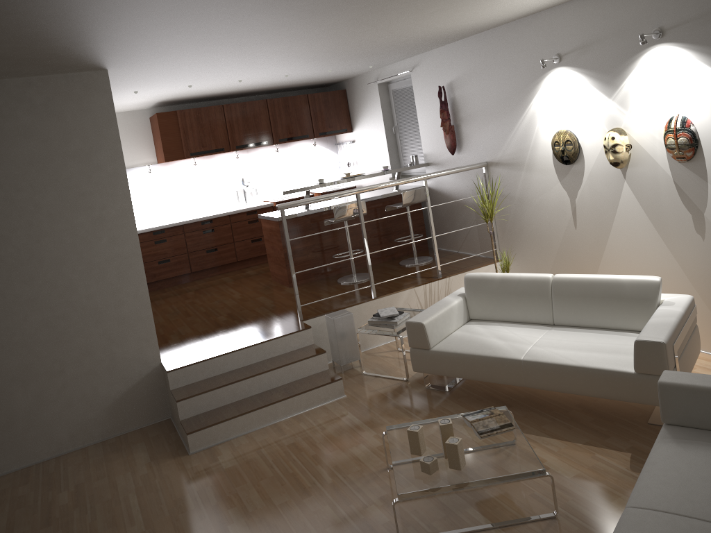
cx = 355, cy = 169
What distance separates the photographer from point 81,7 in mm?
2885

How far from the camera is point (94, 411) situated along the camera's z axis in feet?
15.2

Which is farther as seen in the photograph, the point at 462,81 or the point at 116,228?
the point at 462,81

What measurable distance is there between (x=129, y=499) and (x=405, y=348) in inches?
103

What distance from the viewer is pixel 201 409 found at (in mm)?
4486

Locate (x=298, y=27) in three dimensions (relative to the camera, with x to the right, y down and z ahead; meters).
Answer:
(-0.40, -0.99, 4.25)

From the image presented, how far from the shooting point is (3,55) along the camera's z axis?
3646 millimetres

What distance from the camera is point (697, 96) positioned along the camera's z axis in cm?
420

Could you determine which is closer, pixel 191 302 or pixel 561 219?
pixel 561 219

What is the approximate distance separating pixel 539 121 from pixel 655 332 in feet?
8.09

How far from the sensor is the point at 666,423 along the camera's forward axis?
9.63 feet

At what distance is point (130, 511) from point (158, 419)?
1235mm

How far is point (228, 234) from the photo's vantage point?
8.10 metres

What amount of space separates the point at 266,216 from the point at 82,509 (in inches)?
142

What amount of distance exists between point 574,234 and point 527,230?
60cm

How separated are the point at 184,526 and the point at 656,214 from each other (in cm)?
385

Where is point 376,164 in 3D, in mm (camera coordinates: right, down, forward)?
(296, -62, 8487)

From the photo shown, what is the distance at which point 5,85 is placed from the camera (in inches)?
174

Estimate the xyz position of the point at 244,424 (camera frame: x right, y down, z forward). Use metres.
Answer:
(-0.80, 1.84, 4.38)

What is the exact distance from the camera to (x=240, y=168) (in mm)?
8843

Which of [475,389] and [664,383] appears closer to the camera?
[664,383]

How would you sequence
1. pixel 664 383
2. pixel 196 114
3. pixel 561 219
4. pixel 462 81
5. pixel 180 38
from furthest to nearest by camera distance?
1. pixel 196 114
2. pixel 462 81
3. pixel 561 219
4. pixel 180 38
5. pixel 664 383

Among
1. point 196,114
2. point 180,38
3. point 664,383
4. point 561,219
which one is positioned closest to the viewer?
point 664,383
